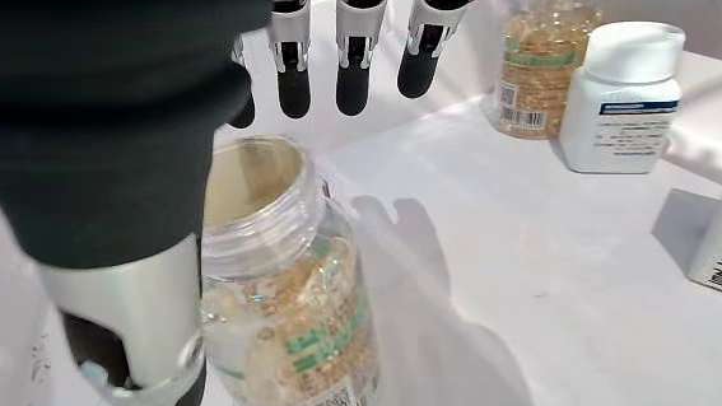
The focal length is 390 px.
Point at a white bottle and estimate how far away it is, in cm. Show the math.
Location: (616, 99)
Opposite edges: (605, 174), (643, 22)
Size in the image = √((643 - 605)² + (174 - 22)²) = 157 px
Real size ≈ 7.4 cm
Distance = focal length · real size / size in the image = 390 · 7.4 / 157 = 18.4 cm
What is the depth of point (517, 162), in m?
0.229
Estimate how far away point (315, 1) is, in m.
0.221
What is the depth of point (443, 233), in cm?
19.9
